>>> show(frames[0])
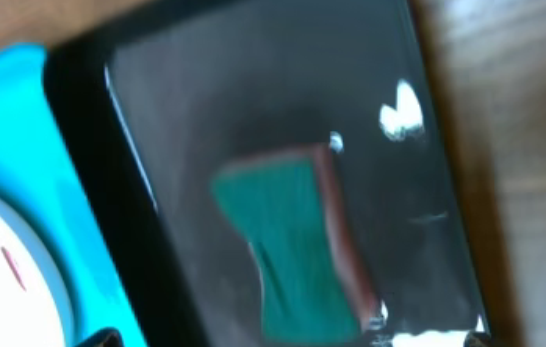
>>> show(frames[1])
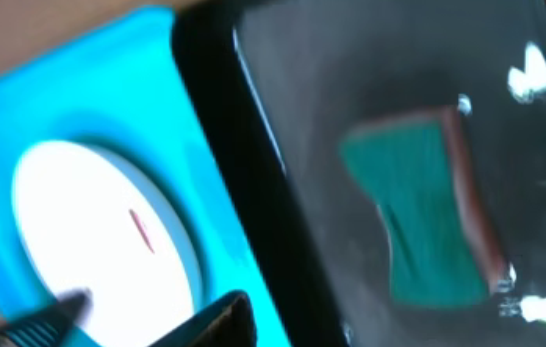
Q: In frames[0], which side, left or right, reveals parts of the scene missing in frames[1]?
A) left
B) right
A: B
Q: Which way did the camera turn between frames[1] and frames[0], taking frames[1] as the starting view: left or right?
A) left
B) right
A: B
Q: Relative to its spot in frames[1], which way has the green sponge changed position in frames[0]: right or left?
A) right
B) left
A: B
